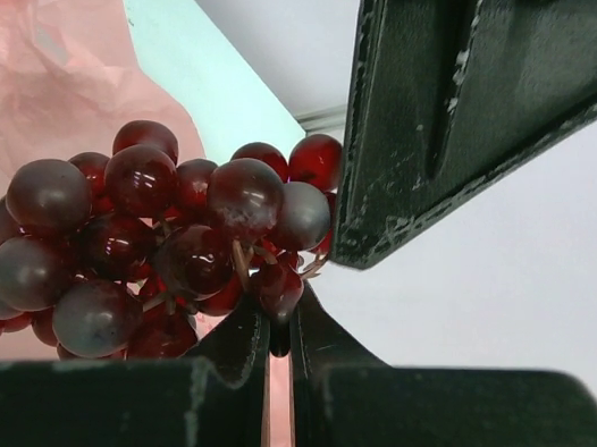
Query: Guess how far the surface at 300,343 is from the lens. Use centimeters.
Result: 8.8 cm
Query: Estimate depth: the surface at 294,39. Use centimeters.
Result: 64.9 cm
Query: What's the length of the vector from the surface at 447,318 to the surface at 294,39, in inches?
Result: 17.6 in
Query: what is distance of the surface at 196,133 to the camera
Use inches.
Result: 20.3 in
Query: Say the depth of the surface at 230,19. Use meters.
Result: 0.624 m
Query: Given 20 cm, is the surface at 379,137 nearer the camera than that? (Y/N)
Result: Y
